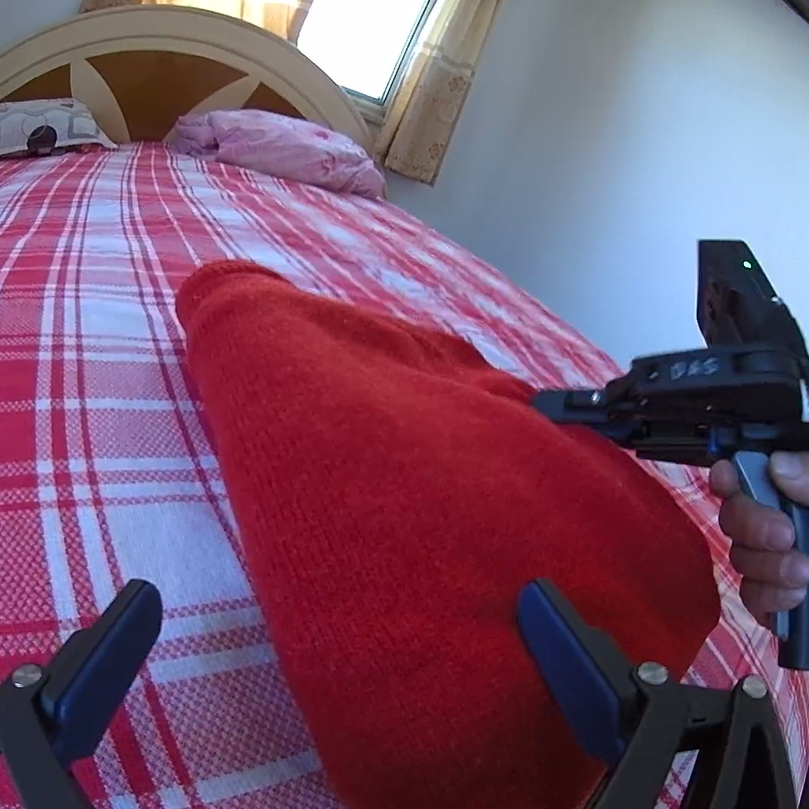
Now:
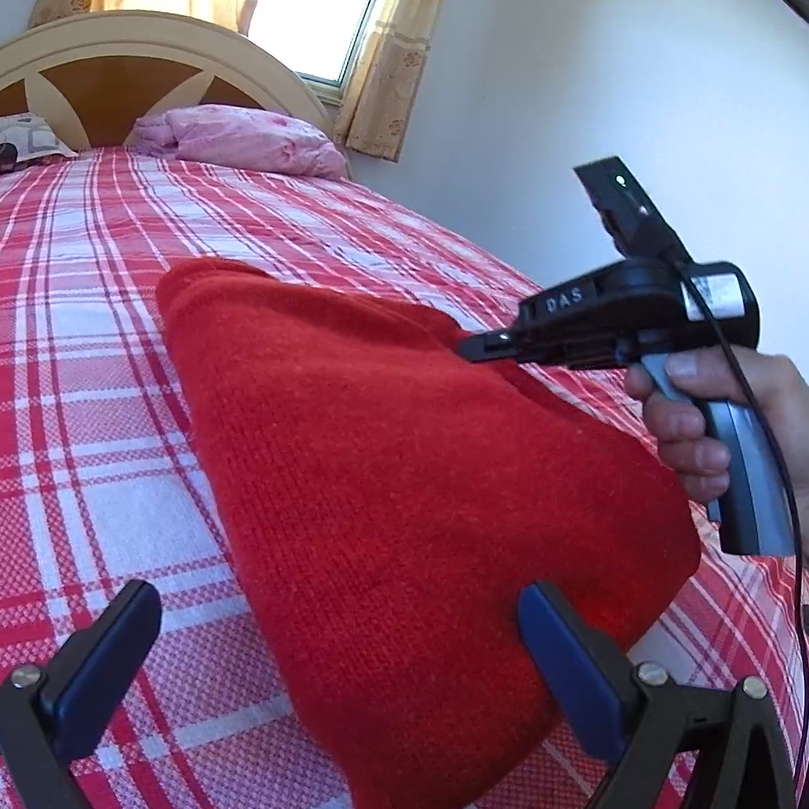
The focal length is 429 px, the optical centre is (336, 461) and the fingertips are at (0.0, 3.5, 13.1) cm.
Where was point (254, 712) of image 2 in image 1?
[281, 767]
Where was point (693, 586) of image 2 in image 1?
[708, 648]
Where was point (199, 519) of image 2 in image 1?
[231, 555]
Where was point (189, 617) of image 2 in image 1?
[217, 663]
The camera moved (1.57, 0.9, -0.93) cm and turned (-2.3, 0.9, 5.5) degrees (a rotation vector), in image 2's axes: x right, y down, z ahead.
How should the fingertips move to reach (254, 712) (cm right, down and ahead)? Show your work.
Match in image 1: (281, 767)
Lens distortion: too large to triangulate
Depth: about 11.1 cm
Right of the camera: about -2.5 cm
Down from the camera: about 7.5 cm
Offset = (right, down, depth) - fingertips = (-2.5, 7.5, 11.1) - (0.0, 3.5, 13.1) = (-2.5, 4.0, -2.0) cm
Would closing now pinch that exact spot? no
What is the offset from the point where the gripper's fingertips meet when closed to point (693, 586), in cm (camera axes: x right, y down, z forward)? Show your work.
Match in image 1: (708, 648)
Lens distortion: too large to triangulate
Depth: about 18.5 cm
Right of the camera: about 21.7 cm
Down from the camera: about 7.6 cm
Offset = (right, down, depth) - fingertips = (21.7, 7.6, 18.5) - (0.0, 3.5, 13.1) = (21.7, 4.1, 5.4) cm
Would closing now pinch that exact spot? no
